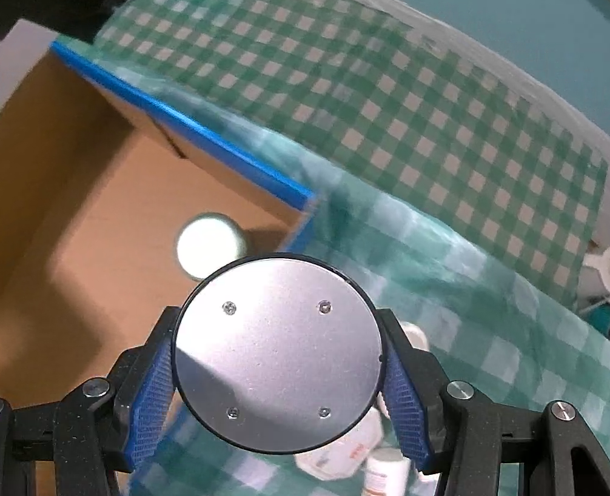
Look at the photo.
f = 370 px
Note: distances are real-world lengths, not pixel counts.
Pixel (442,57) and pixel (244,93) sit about 412 mm from each other.
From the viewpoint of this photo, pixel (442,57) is 654 mm away.
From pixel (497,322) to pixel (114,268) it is 315 mm.
